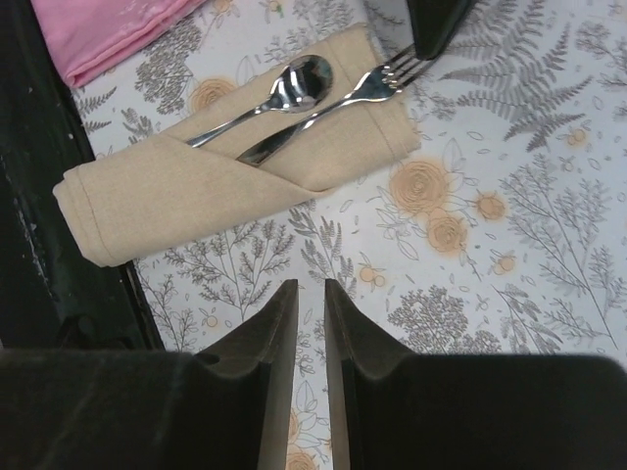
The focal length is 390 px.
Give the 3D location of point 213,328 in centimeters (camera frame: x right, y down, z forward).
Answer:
(-8.1, 7.2, 30.9)

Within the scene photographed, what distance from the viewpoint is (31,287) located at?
0.318 metres

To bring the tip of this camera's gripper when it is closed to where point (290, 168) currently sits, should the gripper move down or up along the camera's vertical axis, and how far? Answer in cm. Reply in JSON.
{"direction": "up", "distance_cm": 6.9}

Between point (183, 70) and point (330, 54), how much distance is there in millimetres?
118

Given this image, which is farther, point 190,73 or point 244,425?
point 190,73

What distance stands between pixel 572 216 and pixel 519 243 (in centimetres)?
4.4

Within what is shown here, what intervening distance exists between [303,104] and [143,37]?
0.135m

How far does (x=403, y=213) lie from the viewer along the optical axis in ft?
0.970

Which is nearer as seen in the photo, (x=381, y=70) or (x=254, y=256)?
(x=381, y=70)

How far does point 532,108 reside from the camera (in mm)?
286

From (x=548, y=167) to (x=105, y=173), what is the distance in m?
0.330

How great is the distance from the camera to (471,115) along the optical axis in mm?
289

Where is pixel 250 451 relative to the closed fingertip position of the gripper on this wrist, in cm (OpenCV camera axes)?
(-0.9, 1.5, -8.8)

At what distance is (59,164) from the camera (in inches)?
12.37

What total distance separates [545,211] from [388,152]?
13.2 cm

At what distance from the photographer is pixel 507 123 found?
288 millimetres

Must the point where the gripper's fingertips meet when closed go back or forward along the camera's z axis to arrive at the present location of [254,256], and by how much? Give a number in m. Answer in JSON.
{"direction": "forward", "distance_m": 0.155}

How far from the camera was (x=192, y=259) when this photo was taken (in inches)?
12.13

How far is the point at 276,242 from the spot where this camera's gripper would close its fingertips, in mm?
157

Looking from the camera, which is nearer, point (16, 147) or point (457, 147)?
point (457, 147)

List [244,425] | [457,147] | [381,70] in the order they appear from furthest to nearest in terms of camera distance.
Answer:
[457,147], [381,70], [244,425]

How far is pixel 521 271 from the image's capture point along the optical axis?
0.956ft

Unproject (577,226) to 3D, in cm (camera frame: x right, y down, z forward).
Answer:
(19.9, -1.0, 28.7)

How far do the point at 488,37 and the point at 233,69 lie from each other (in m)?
0.196

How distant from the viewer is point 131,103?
307mm

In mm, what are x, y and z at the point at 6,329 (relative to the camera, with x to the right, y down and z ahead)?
(-260, 76, 321)

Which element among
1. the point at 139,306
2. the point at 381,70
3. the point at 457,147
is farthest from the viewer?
the point at 139,306
